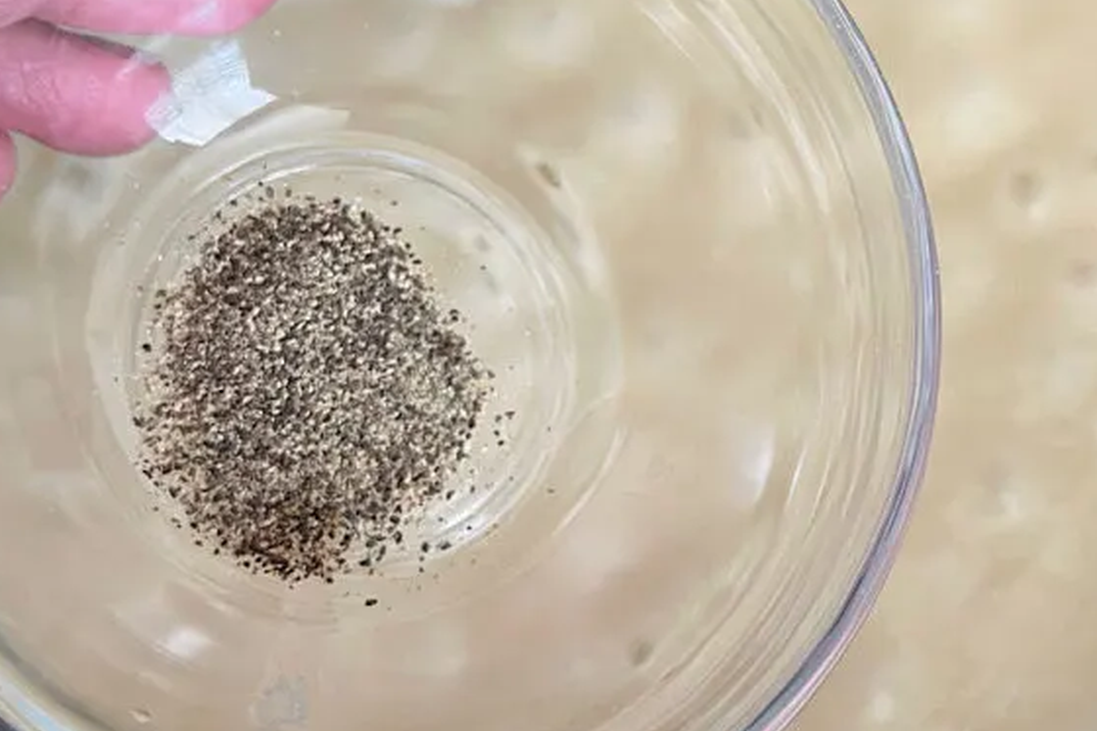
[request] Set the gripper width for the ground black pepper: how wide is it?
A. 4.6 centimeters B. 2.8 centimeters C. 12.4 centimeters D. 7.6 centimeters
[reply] B
